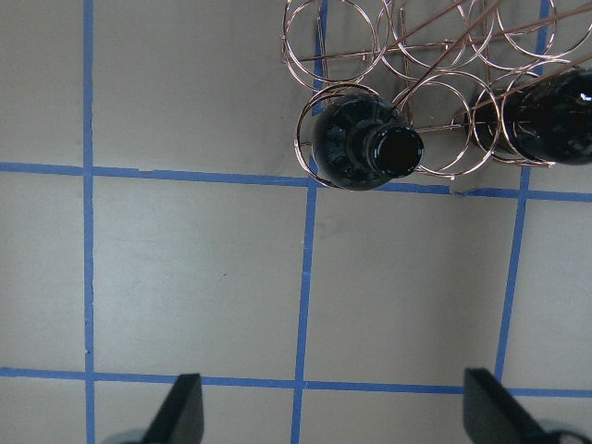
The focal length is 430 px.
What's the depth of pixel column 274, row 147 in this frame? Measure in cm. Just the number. 46.6
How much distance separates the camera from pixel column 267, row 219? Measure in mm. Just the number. 477
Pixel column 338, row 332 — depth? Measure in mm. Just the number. 499
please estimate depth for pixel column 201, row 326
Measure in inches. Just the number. 19.4
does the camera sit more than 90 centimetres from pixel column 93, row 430 No
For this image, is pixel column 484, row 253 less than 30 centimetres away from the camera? No
